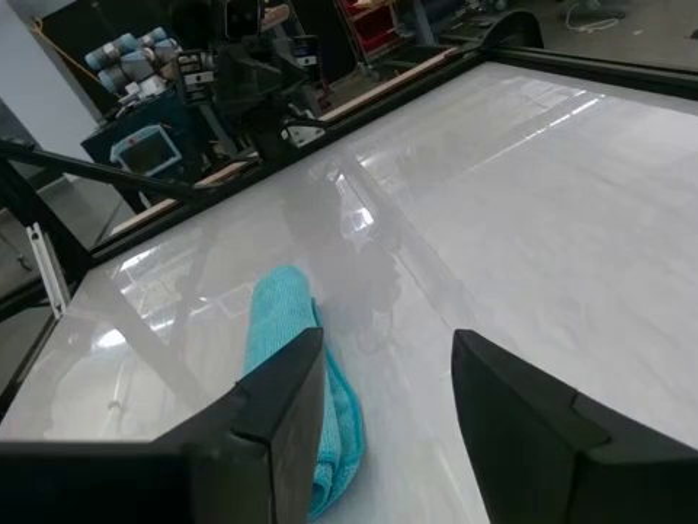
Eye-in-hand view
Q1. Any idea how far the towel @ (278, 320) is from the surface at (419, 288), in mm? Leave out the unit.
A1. 117

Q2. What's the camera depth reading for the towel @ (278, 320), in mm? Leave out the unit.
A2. 337

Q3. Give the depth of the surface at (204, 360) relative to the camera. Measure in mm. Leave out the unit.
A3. 429

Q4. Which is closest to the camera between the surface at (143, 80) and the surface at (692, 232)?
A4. surface at (692, 232)

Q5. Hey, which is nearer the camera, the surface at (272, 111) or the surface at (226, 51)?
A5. surface at (226, 51)

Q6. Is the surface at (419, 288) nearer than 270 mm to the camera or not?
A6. no

